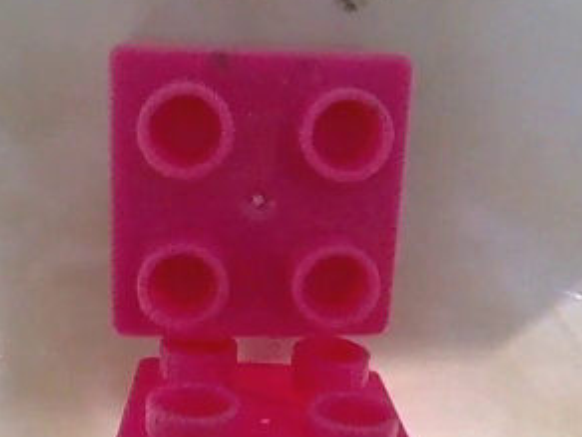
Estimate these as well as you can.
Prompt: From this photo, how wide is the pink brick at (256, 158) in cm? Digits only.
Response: 3.0

